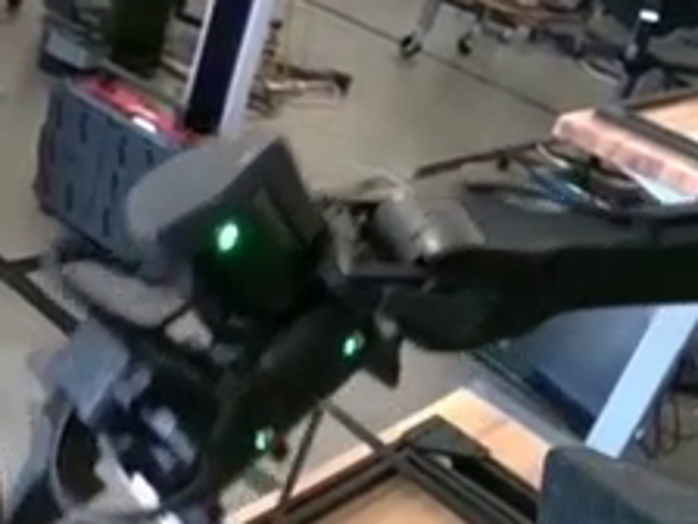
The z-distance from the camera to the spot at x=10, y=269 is 266.2 centimetres.
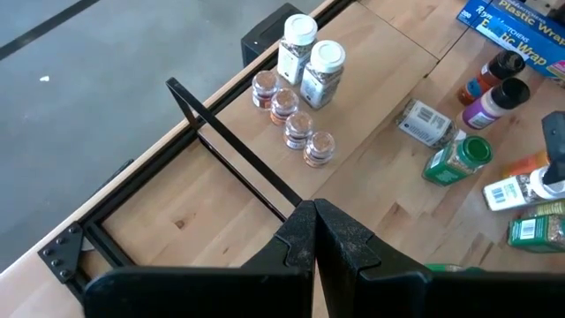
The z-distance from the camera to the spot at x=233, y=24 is 168.0 centimetres.
